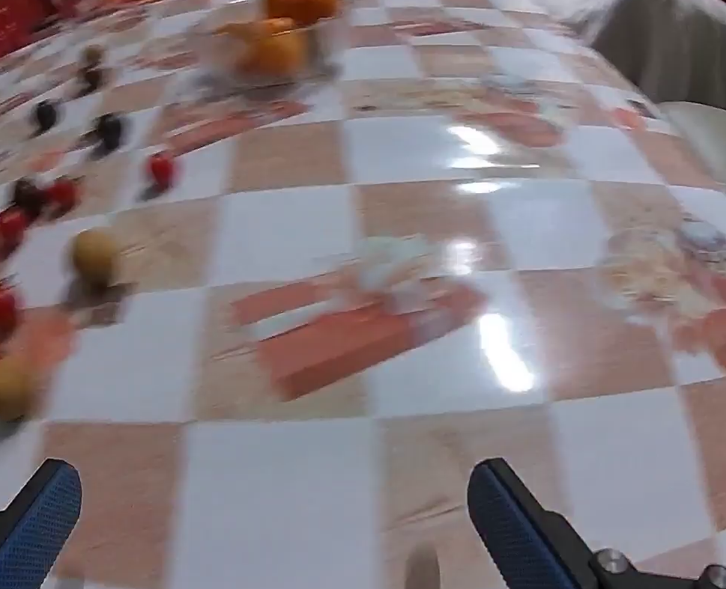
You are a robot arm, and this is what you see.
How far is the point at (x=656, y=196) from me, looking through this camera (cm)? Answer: 23.8
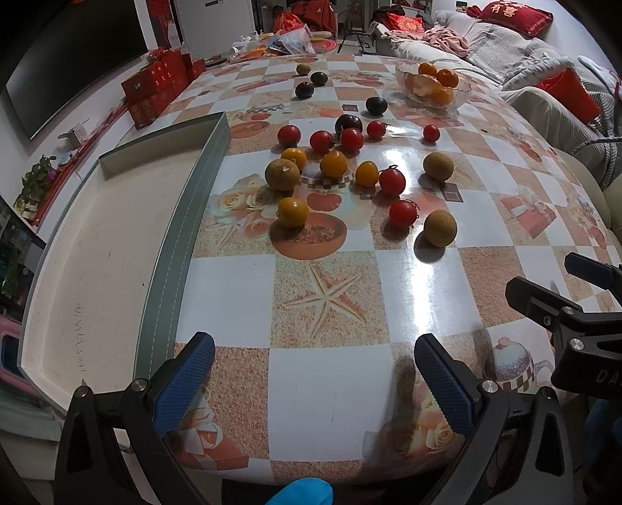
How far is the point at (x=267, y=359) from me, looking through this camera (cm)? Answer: 12.0
